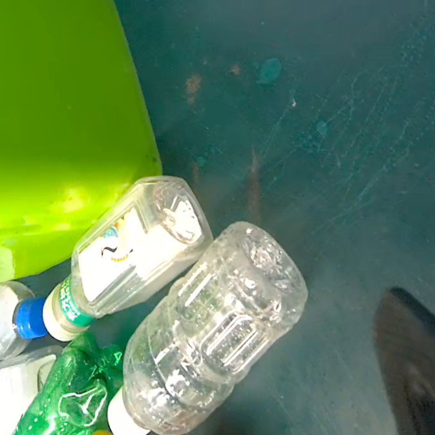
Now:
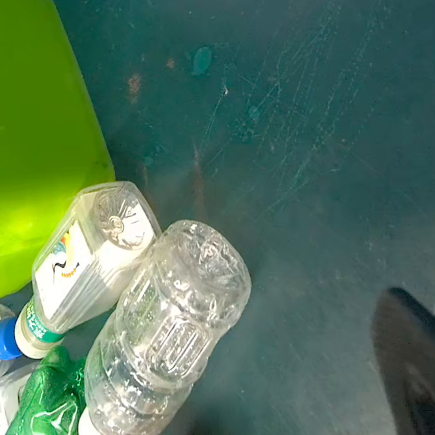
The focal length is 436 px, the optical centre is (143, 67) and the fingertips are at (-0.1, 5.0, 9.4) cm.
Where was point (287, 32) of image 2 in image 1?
[365, 54]
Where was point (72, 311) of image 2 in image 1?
[116, 296]
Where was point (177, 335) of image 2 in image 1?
[237, 330]
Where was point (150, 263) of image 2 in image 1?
[213, 259]
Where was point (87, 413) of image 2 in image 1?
[120, 399]
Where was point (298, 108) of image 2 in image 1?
[370, 128]
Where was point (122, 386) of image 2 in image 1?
[170, 375]
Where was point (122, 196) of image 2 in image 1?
[175, 191]
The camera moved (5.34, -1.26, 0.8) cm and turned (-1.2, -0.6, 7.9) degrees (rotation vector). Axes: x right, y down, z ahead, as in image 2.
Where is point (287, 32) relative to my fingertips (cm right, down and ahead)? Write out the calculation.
In image 1: (365, 54)
Lens distortion: small
With the camera's turn undone = (365, 54) rotated by (1.2, 0.6, -7.9) degrees = (367, 14)
Shift in x = 367 - 287 = 80 px
Pixels from centre = 367 - 143 = 224 px
Depth = (focal length * move right - pixels from centre * move ahead) / shift = (436 * 5.34 - 224 * 0.8) / 80 = (2328.24 - 179.2) / 80 = 2149.04 / 80 = 26.9 cm
Right of the camera ≈ 8.8 cm
Down from the camera ≈ -2.0 cm
From the fingertips = (right, down, depth) - fingertips = (8.8, -2.0, 26.9) - (-0.1, 5.0, 9.4) = (8.9, -7.0, 17.5) cm
Between the fingers? no
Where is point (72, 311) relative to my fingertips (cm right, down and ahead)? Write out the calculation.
In image 1: (116, 296)
Lens distortion: small
With the camera's turn undone = (116, 296) rotated by (1.2, 0.6, -7.9) degrees = (152, 286)
Shift in x = 152 - 72 = 80 px
Pixels from centre = 152 - 143 = 9 px
Depth = (focal length * move right - pixels from centre * move ahead) / shift = (436 * 5.34 - 9 * 0.8) / 80 = (2328.24 - 7.2) / 80 = 2321.04 / 80 = 29.0 cm
Right of the camera ≈ -4.8 cm
Down from the camera ≈ 15.2 cm
From the fingertips = (right, down, depth) - fingertips = (-4.8, 15.2, 29.0) - (-0.1, 5.0, 9.4) = (-4.7, 10.2, 19.6) cm
Between the fingers? no
